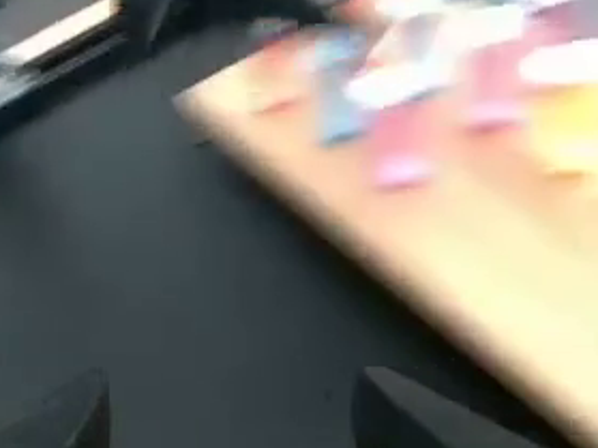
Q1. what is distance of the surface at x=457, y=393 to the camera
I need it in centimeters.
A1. around 34.5 centimeters

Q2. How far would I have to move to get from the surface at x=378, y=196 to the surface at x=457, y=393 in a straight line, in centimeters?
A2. around 11.5 centimeters

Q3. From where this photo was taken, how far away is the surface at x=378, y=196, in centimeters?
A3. around 39.9 centimeters

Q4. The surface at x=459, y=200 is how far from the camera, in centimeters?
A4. around 38.3 centimeters

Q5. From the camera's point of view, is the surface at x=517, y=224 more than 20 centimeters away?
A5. yes

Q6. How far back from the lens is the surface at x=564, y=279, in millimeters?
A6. around 331 millimeters

